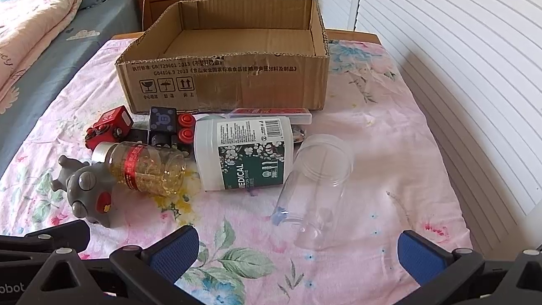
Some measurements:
What does the white medical bottle seen at column 241, row 152 measure across? In m, please. Digits only.
=> 0.083
What's the camera depth reading for the white medical bottle seen at column 241, row 152? In m, please. Digits only.
=> 0.252
Calculate the distance from the cardboard box seen at column 278, row 43 to the white medical bottle seen at column 241, row 152. In m, please. Digits only.
=> 0.294
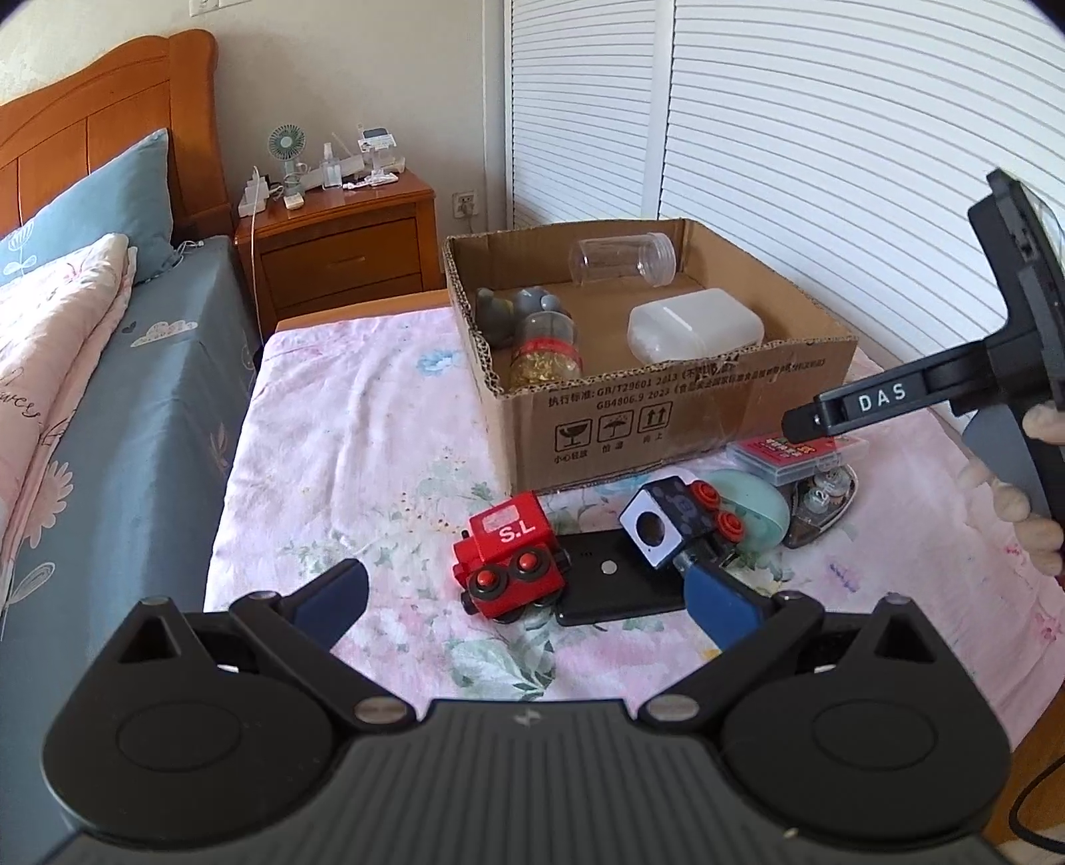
What does the red toy train seen at column 512, row 563 measure across? In m, please. Digits only.
=> 0.050
What's the camera depth reading for the nightstand seen at column 364, row 244? In m, please. Digits only.
=> 1.044
Calculate the distance from the red toy train seen at column 512, row 563 to the pink floral bedsheet seen at column 360, row 448. In m, please. Digits only.
=> 0.151
